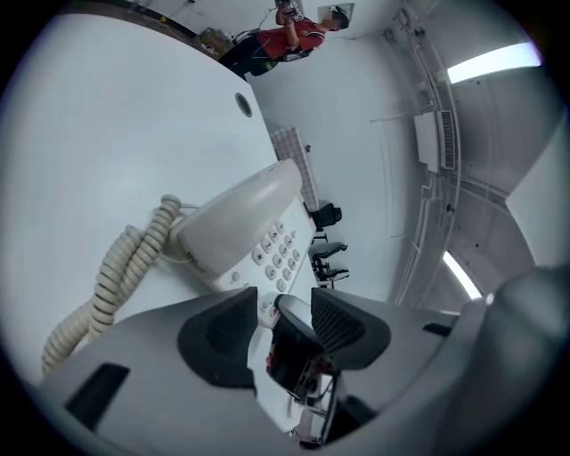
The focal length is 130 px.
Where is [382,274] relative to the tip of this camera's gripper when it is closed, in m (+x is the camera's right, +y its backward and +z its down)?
(2.691, -3.000, 1.317)

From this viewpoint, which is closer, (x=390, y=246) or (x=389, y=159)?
(x=389, y=159)

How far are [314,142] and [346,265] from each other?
287.2 centimetres

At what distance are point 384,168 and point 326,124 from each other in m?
1.300

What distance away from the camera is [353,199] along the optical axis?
2.401 metres

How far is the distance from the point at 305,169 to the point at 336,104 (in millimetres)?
1538

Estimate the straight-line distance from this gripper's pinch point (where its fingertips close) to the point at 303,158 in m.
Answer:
1.436

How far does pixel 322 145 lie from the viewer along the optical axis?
81.49 inches

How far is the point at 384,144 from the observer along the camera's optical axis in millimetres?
1815

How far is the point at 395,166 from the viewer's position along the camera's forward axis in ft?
6.364

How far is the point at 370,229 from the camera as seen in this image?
2614mm

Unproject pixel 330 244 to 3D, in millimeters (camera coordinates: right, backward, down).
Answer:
(1057, -2959, 442)

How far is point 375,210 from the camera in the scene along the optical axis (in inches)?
94.84

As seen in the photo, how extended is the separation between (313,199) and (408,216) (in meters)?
2.470

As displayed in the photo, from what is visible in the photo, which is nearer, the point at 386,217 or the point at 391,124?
the point at 391,124

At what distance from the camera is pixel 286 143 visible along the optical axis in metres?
1.278

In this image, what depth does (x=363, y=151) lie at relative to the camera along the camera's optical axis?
77.52 inches

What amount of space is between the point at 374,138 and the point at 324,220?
1749 millimetres

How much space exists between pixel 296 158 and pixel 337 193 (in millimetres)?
1407

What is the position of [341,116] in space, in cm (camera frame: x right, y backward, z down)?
(93.6, -175.6, -179.2)

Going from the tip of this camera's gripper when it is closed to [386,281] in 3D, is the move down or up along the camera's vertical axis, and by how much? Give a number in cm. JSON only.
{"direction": "down", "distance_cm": 160.7}

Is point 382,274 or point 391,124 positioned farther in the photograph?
point 382,274

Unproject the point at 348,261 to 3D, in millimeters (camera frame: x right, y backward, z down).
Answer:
(1587, -3087, 899)

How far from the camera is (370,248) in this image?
9.265ft
